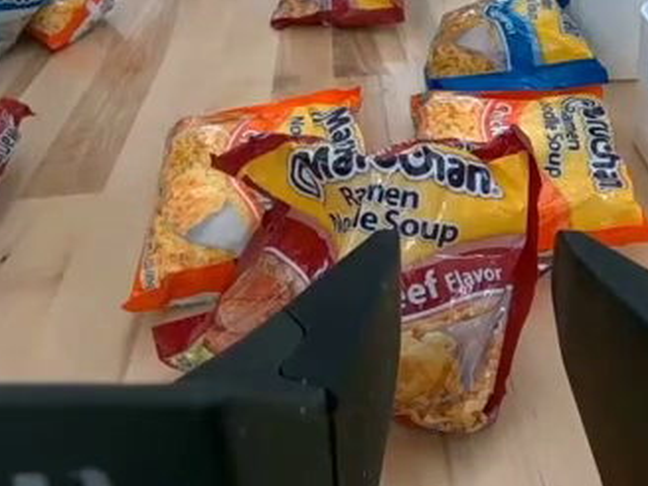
Along the camera's viewing axis, the dark red packet at 394,214 is 0.23 m out.
Centering the tool tip on the dark red packet at 394,214 calls for a sideways translation of 0.02 m left.
